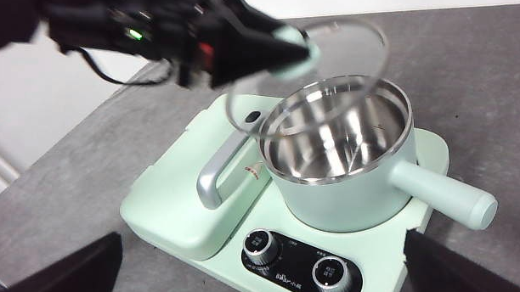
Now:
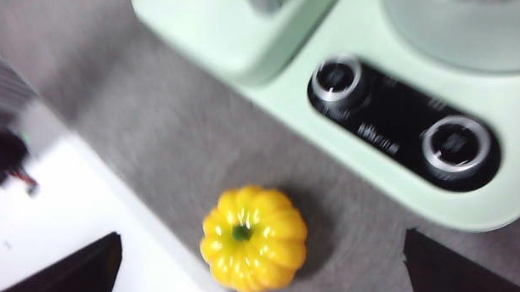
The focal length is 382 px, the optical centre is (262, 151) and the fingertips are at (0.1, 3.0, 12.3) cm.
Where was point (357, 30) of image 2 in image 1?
[271, 214]
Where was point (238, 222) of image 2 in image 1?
out of view
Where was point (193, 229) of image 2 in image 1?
out of view
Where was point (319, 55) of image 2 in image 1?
[248, 231]
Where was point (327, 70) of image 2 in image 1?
[251, 237]
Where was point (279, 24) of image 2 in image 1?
[220, 212]
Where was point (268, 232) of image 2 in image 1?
out of view
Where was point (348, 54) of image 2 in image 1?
[266, 229]
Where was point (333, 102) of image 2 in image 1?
[257, 259]
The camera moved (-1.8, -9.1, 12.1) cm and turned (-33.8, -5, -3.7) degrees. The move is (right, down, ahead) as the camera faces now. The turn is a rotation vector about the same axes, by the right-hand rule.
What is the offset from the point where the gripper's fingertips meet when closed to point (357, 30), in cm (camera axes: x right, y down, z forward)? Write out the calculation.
Same point in image 1: (271, 214)
Lens distortion: small
Corrected for the turn = (271, 214) rotated by (33.8, 5, 3.7) degrees = (311, -21)
Parallax in y = -21 − 30 = -51 px
Pixels from centre = -21 − 151 = -172 px
Depth = (focal length × move down − pixels from centre × move ahead) ÷ parallax = (382 × (-9.1) − (-172) × 12.1) ÷ (-51) = (-3476.2 − (-2081.2)) ÷ (-51) = -1395 ÷ (-51) = 27.4 cm
Right of the camera = (x − centre x) × depth ÷ focal length = (357 − 262) × 27.4 ÷ 382 = 6.8 cm
Down from the camera = (y − centre y) × depth ÷ focal length = (30 − 151) × 27.4 ÷ 382 = -8.7 cm
Offset = (right, down, depth) − fingertips = (6.8, -8.7, 27.4) − (0.1, 3.0, 12.3) = (6.7, -11.7, 15.1) cm
Between the fingers? no
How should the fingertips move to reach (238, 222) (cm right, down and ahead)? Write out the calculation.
Same point in image 1: out of view, so can't triangulate
Estimated depth ≈ 28.7 cm
Right of the camera = (x − centre x) × depth ÷ focal length = (238 − 262) × 28.7 ÷ 382 = -1.8 cm
Down from the camera = (y − centre y) × depth ÷ focal length = (222 − 151) × 28.7 ÷ 382 = 5.3 cm
Offset = (right, down, depth) − fingertips = (-1.8, 5.3, 28.7) − (0.1, 3.0, 12.3) = (-1.9, 2.3, 16.4) cm
Between the fingers? no
